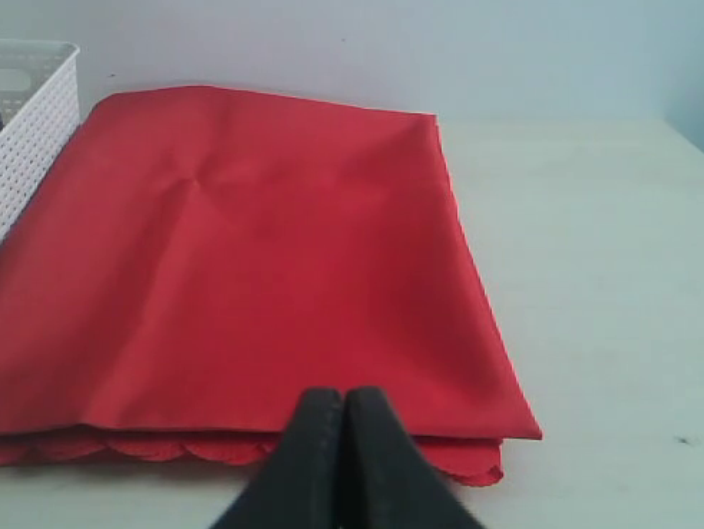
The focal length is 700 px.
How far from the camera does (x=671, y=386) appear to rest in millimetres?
394

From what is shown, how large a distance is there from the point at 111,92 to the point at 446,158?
1.017ft

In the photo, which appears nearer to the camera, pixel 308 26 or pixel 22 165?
pixel 22 165

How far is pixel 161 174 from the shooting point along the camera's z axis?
1.714 feet

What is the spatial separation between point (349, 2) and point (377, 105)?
0.101m

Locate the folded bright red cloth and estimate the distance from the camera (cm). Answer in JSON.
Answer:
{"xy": [227, 257], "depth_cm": 44.8}

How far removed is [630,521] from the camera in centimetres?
32.0

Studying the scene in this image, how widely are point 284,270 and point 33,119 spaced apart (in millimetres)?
199

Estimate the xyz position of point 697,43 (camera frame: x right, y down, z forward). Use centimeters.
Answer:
(32.0, -20.5, 66.1)

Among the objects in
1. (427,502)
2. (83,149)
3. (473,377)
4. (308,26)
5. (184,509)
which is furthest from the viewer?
(308,26)

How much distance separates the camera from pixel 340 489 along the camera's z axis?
0.101 metres

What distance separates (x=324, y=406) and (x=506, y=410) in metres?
0.241

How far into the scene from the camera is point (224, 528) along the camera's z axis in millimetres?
76

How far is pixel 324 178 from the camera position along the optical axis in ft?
1.804

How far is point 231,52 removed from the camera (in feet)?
2.058

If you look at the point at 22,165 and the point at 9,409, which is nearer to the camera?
the point at 9,409

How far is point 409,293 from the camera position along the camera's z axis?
1.387ft

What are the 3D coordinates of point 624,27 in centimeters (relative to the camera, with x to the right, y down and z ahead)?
(24.7, -21.5, 64.6)
